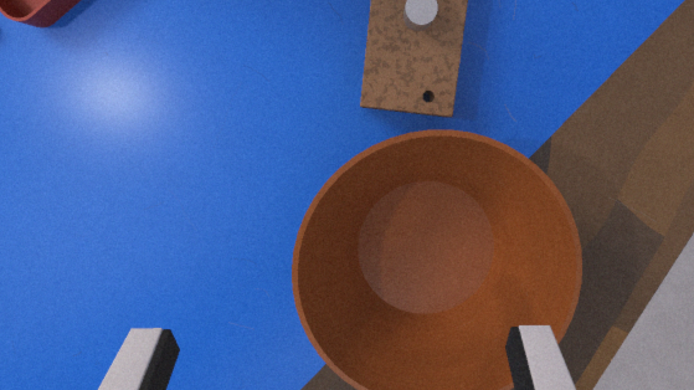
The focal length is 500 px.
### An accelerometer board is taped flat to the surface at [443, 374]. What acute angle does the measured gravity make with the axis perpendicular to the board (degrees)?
64°

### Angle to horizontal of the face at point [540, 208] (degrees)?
65°

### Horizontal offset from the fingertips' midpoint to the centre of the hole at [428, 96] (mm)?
77 mm

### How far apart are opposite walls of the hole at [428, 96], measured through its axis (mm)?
6 mm

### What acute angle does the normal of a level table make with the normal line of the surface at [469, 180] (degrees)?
60°

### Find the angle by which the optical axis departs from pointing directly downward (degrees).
9°

